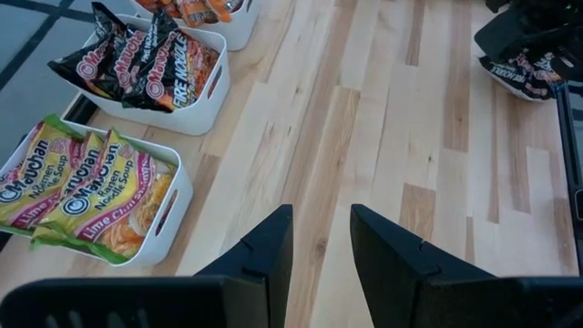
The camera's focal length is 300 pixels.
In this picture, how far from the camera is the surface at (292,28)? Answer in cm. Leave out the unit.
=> 55.5
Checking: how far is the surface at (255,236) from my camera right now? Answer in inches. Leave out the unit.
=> 3.1
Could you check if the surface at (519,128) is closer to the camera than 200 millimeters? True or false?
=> False.
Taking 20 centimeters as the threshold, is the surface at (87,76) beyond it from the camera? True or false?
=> True.
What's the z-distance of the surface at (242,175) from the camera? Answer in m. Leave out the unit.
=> 0.427
